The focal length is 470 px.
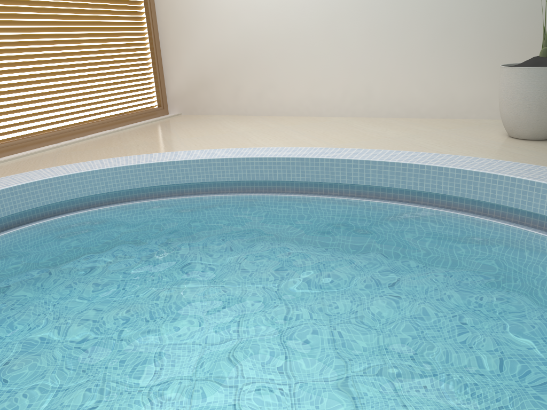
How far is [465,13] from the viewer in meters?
5.11

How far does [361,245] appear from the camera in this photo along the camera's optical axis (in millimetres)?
2943

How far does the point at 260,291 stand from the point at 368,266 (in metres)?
0.65

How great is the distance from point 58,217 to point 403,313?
9.21 ft

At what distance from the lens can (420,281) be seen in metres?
2.49

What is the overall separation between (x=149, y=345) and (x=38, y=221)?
2.10 meters

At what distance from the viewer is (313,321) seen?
219 cm

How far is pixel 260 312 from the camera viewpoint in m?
2.28

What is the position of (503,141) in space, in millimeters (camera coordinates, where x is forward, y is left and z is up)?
(4268, -2077, 570)

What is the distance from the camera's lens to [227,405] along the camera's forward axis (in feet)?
5.60

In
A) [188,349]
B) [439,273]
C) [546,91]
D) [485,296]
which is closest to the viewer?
[188,349]

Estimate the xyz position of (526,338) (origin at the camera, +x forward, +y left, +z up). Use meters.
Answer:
(1.98, -1.06, -0.56)

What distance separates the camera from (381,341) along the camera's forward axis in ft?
6.61

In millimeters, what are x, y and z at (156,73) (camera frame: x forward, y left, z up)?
(6897, 1707, 1917)

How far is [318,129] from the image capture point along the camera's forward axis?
5339mm

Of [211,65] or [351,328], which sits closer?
[351,328]

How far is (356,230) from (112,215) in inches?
75.1

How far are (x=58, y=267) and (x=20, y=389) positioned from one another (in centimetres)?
114

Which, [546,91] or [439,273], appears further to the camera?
[546,91]

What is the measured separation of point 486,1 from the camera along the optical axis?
16.4 feet

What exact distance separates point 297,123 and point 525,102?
2539mm

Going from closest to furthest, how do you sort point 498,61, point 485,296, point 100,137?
point 485,296, point 498,61, point 100,137

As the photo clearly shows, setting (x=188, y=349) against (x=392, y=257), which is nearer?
(x=188, y=349)
